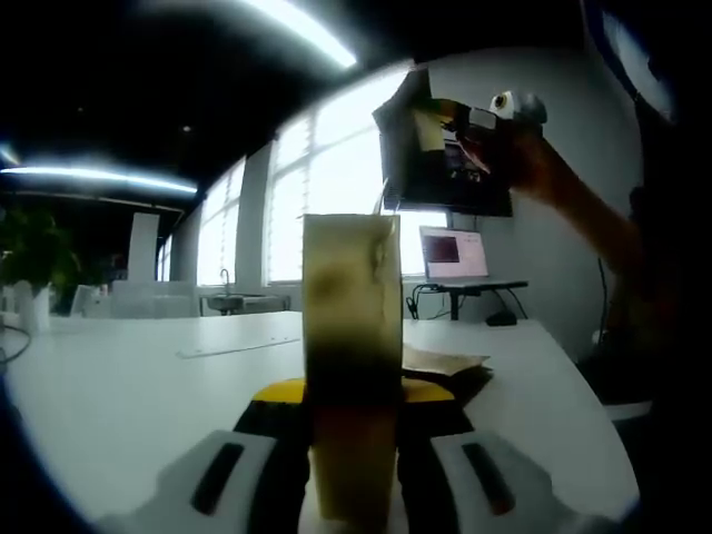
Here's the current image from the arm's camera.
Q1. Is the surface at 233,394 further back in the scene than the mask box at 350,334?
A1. yes

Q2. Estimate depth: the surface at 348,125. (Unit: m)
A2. around 2.005 m

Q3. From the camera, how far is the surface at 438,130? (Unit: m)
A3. around 0.237 m

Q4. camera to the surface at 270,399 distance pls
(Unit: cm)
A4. around 8.1 cm

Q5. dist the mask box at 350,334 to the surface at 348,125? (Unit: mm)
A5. around 2410 mm

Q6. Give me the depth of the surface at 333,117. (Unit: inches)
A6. around 84.2 in

